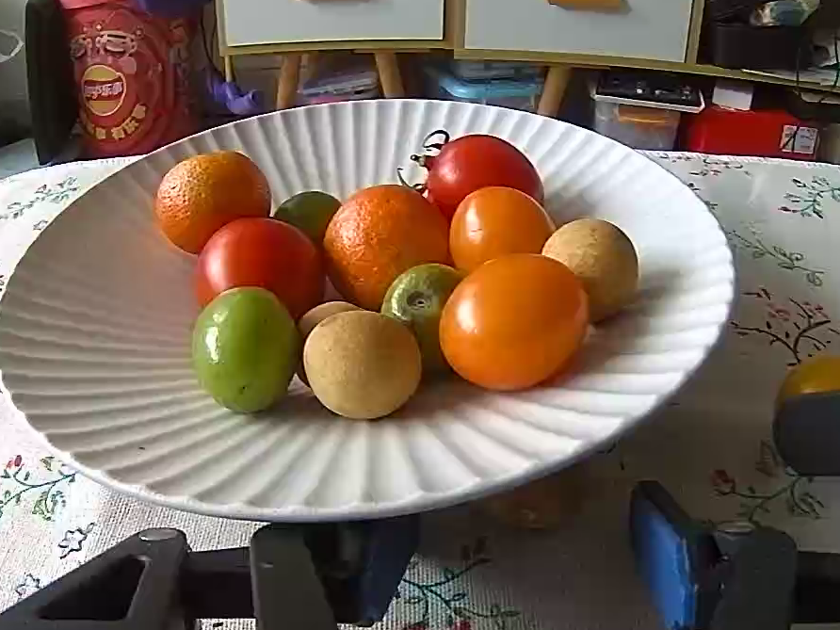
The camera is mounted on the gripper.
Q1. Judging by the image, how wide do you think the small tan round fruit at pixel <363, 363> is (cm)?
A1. 2.6 cm

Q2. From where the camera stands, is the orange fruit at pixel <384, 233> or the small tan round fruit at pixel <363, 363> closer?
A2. The small tan round fruit

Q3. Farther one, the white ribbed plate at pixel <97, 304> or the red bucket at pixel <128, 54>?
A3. The red bucket

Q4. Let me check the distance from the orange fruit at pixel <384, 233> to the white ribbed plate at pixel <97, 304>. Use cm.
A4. 8.8 cm

